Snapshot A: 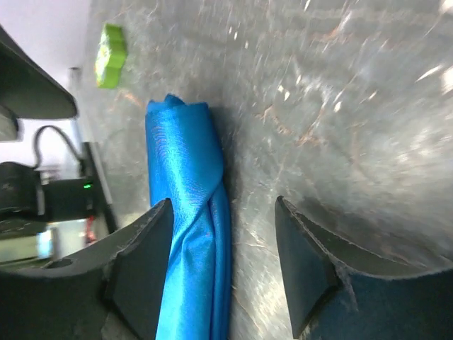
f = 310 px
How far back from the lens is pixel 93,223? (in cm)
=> Pixel 93,223 has a depth from the camera of 46.6 cm.
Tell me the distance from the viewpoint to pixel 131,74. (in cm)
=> As far as I can tell, pixel 131,74 is 33.3 cm from the camera.
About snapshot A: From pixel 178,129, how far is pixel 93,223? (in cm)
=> Measured in 3D, the distance from pixel 178,129 to pixel 93,223 is 34.7 cm.
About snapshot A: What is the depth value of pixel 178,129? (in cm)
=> The image puts pixel 178,129 at a depth of 18.5 cm.
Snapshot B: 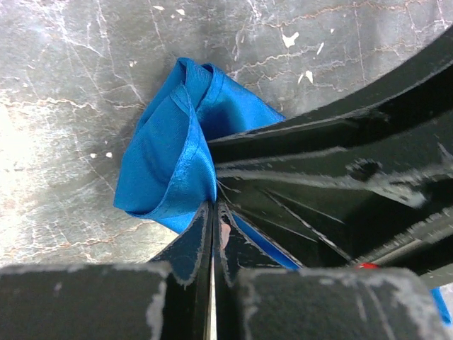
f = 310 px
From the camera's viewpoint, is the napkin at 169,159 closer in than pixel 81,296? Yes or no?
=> no
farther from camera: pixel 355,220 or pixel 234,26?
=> In this photo, of pixel 355,220 and pixel 234,26, the more distant one is pixel 234,26.
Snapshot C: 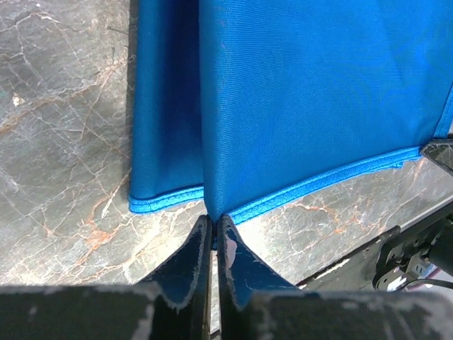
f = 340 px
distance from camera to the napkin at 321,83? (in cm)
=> The distance between the lens and the napkin at 321,83 is 20.0 cm.
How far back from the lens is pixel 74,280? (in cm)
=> As far as I can tell, pixel 74,280 is 17.7 cm from the camera.
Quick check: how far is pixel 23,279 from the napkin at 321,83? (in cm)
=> Going straight from pixel 23,279 to the napkin at 321,83 covers 18.8 cm.
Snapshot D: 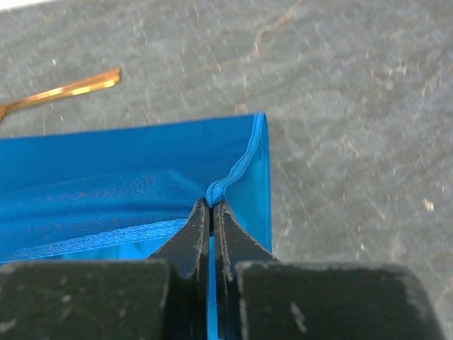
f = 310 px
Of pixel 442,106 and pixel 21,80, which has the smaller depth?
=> Measured from the camera, the closer of pixel 442,106 and pixel 21,80 is pixel 442,106.
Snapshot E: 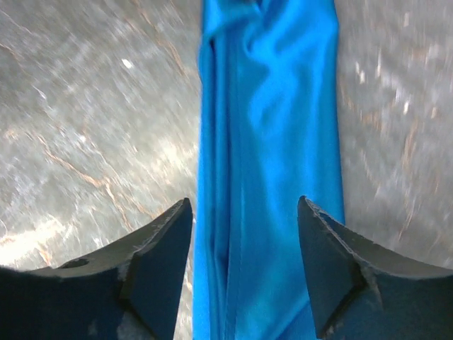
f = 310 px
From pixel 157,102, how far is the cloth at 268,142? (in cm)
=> The estimated distance from the cloth at 268,142 to pixel 157,102 is 7.9 cm.
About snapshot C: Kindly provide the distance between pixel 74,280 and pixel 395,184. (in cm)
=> The direct distance between pixel 74,280 and pixel 395,184 works out to 27.8 cm.
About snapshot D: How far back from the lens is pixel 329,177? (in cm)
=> The depth at pixel 329,177 is 29.7 cm.
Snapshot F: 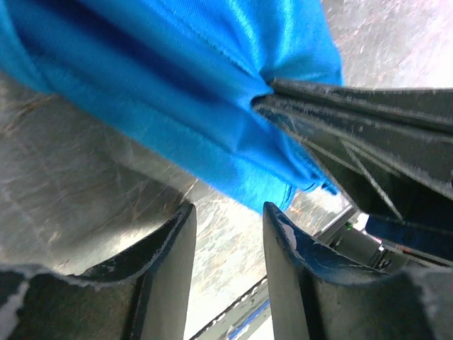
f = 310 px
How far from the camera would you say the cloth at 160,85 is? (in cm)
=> The cloth at 160,85 is at a depth of 9.6 cm.
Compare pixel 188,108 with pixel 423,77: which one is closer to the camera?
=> Comparing pixel 188,108 with pixel 423,77, the nearer to the camera is pixel 188,108.
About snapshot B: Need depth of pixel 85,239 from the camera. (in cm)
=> Looking through the camera, pixel 85,239 is about 15.3 cm away.
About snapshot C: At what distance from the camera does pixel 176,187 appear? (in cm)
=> Relative to the camera, pixel 176,187 sits at a depth of 18.1 cm.
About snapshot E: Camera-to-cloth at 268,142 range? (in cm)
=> Measured from the camera, the cloth at 268,142 is 18.1 cm away.
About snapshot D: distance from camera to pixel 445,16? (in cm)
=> Seen from the camera, pixel 445,16 lies at a depth of 35.4 cm.
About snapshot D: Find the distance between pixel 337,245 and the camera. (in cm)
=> Measured from the camera, pixel 337,245 is 27.2 cm away.
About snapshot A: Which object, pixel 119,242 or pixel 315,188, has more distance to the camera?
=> Of pixel 119,242 and pixel 315,188, the camera is farther from pixel 315,188.
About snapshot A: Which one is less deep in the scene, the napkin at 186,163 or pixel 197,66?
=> The nearer to the camera, of the napkin at 186,163 and pixel 197,66, is the napkin at 186,163.
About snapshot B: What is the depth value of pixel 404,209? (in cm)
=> The z-distance from the camera to pixel 404,209 is 10.9 cm.
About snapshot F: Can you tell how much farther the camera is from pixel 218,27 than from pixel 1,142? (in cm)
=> The camera's distance to pixel 218,27 is greater than its distance to pixel 1,142 by 2.2 cm.
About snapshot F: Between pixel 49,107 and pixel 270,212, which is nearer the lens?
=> Weighing pixel 270,212 against pixel 49,107 for camera distance, the nearer is pixel 49,107.
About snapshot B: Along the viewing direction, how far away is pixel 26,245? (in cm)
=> As far as I can tell, pixel 26,245 is 14.1 cm from the camera.
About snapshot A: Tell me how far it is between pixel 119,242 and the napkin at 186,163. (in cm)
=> The estimated distance from the napkin at 186,163 to pixel 119,242 is 9.9 cm.
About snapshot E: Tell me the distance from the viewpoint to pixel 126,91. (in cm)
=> The camera's distance to pixel 126,91 comes out to 20.9 cm.
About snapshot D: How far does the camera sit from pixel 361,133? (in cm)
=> The image puts pixel 361,133 at a depth of 31.0 cm.
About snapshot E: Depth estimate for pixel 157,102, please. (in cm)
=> From where the picture was taken, pixel 157,102 is about 20.4 cm away.
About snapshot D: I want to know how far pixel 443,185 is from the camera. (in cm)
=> Pixel 443,185 appears at a camera distance of 28.1 cm.
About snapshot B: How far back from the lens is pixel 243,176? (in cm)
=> Along the camera's viewing axis, pixel 243,176 is 13.1 cm out.
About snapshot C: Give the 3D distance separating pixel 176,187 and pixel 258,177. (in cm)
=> The distance separating pixel 176,187 and pixel 258,177 is roughly 4.4 cm.
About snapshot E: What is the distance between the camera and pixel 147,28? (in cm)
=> Pixel 147,28 sits 20.8 cm from the camera.
